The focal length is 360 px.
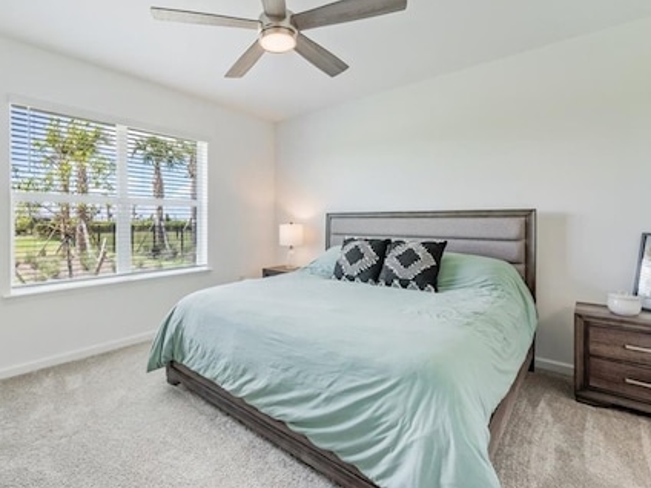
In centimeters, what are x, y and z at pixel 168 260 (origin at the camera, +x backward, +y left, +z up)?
(-364, 172, -16)

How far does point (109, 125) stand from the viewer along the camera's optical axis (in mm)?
2973

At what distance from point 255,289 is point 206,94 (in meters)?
2.29

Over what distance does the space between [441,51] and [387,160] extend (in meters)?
1.15

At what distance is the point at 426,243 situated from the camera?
305cm

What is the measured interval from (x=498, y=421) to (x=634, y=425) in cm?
113

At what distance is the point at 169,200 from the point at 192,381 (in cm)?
202

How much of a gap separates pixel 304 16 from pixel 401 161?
2.19 m

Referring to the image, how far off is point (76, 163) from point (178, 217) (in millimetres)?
1147

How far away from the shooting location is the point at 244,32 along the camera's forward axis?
2.43 m

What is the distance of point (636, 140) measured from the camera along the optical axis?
112 inches

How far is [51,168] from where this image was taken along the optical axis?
8.62 feet

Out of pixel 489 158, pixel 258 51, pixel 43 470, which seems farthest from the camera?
pixel 489 158

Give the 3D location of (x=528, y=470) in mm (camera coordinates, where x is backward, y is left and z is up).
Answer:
(-1930, -909, -1043)

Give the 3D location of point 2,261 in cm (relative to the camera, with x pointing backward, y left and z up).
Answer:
(-235, 242, -13)

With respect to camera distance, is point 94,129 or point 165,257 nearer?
point 94,129

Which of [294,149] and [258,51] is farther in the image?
[294,149]

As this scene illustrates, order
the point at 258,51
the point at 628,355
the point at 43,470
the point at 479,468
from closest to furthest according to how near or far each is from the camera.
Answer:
the point at 479,468 < the point at 43,470 < the point at 258,51 < the point at 628,355

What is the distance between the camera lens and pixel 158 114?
3.30 meters

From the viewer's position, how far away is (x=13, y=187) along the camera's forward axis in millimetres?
2396

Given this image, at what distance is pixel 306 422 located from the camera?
1.67m

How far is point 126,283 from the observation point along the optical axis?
10.3 feet

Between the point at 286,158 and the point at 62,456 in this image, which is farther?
the point at 286,158
